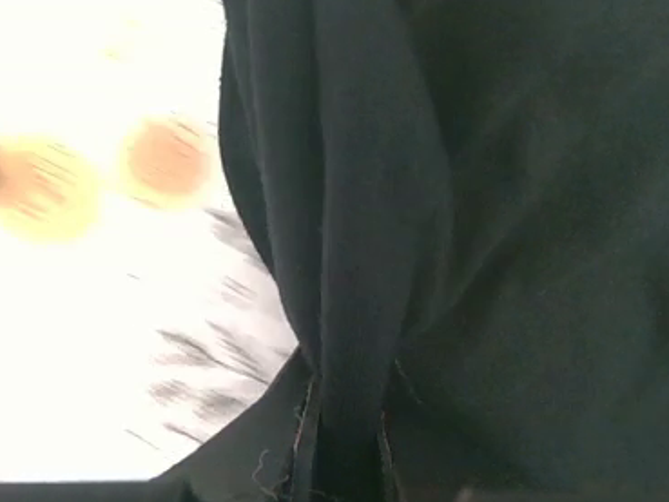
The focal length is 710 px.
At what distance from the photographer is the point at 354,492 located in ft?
0.367

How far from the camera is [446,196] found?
0.165 m

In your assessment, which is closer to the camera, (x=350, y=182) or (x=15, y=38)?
(x=350, y=182)

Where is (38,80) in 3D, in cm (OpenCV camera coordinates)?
(-8.6, -5.0, 21.1)

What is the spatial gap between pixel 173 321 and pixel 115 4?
9.3cm

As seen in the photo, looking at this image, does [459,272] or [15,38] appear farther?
[15,38]

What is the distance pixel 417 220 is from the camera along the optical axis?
0.151 meters

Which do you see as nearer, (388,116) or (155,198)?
(388,116)

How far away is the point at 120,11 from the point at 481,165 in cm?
11.1

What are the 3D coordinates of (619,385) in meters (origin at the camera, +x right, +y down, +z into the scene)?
(0.082, 0.038, 0.200)

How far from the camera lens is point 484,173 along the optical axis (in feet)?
0.567

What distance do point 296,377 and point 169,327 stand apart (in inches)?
4.26

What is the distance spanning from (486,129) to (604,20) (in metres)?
0.040

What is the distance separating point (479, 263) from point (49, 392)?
0.476 feet

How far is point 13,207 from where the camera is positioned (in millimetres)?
220

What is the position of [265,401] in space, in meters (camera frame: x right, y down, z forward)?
(-0.010, 0.023, 0.108)

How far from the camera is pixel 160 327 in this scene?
21.9cm

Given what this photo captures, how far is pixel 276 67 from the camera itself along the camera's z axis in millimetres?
130

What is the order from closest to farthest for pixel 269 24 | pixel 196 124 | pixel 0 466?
pixel 269 24
pixel 196 124
pixel 0 466

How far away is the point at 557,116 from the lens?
177 mm

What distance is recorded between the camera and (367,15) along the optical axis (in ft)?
0.457

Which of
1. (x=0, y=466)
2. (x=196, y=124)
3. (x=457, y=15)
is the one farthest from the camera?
(x=0, y=466)

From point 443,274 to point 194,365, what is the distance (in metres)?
0.092
